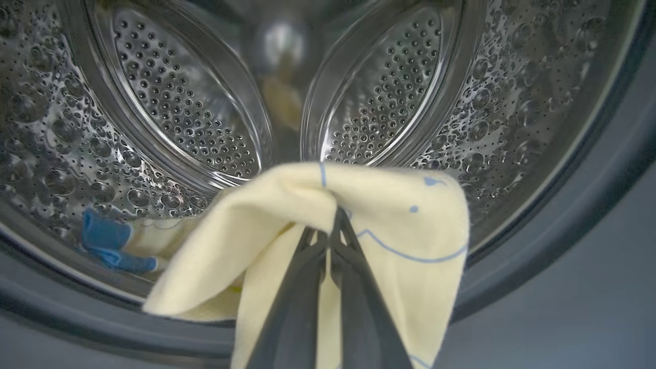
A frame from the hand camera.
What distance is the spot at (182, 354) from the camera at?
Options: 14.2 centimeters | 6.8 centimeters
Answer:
14.2 centimeters
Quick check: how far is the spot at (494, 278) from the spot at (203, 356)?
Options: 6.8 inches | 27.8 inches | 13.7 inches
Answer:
6.8 inches
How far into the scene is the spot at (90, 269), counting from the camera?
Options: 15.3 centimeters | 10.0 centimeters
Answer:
15.3 centimeters
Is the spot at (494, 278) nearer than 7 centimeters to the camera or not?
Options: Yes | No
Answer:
No
